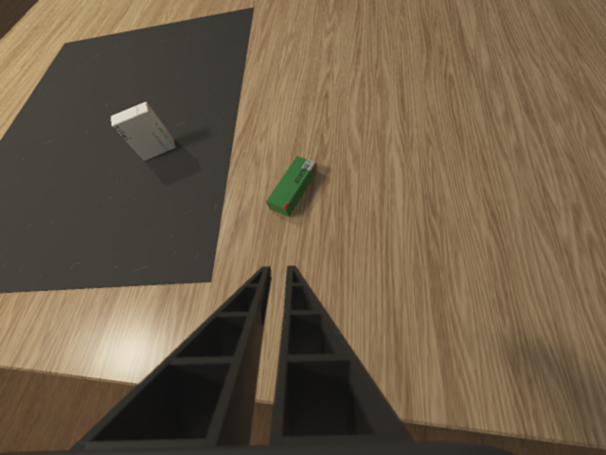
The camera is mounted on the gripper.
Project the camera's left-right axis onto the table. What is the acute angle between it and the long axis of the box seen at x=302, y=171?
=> ~61°
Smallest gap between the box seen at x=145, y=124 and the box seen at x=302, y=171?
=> ~14.9 centimeters
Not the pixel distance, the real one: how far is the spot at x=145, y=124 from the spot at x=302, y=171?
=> ~17.5 centimeters
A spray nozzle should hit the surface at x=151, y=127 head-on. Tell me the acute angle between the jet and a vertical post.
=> ~90°
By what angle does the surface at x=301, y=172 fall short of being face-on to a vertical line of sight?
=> ~1°
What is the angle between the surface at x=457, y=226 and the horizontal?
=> ~0°
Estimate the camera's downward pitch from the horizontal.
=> ~60°
